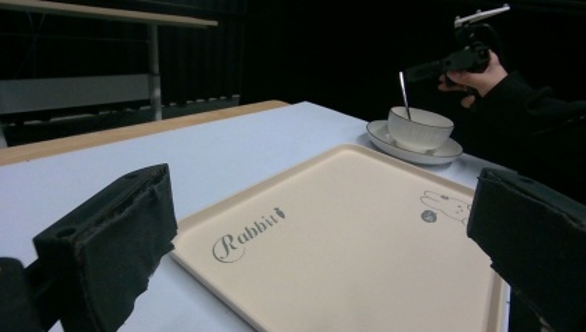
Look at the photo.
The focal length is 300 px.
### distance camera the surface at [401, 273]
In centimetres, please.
About 28 centimetres

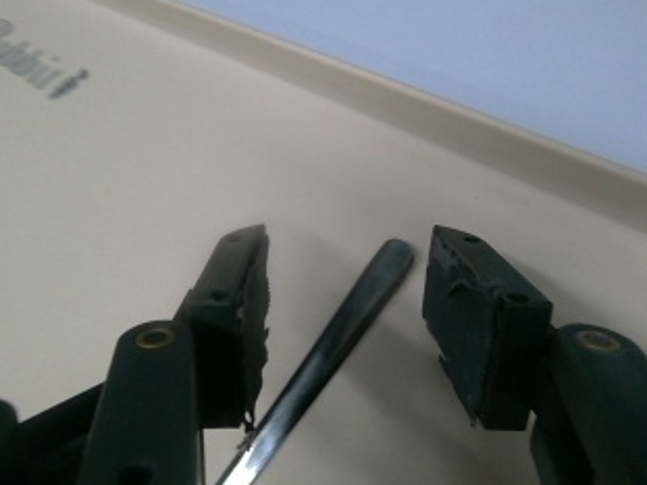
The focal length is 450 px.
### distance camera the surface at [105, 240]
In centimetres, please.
About 15 centimetres

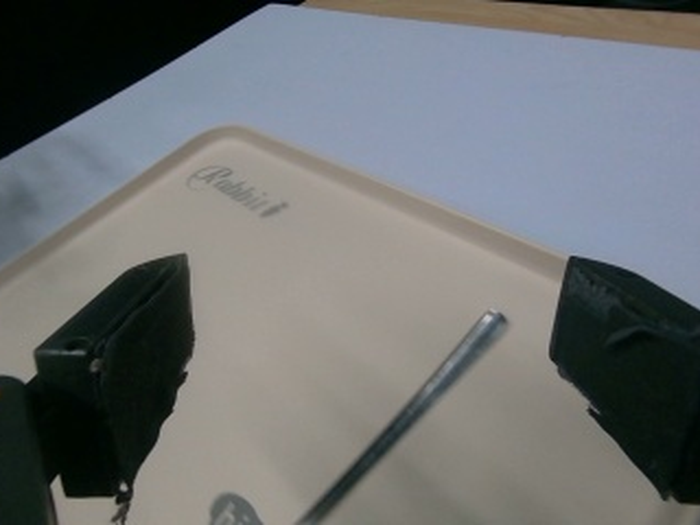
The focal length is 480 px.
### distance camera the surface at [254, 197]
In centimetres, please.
About 33 centimetres

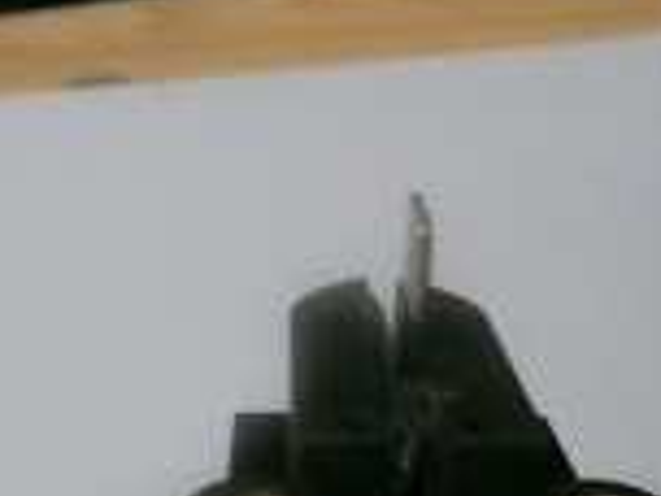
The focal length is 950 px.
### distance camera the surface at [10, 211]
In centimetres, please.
About 35 centimetres

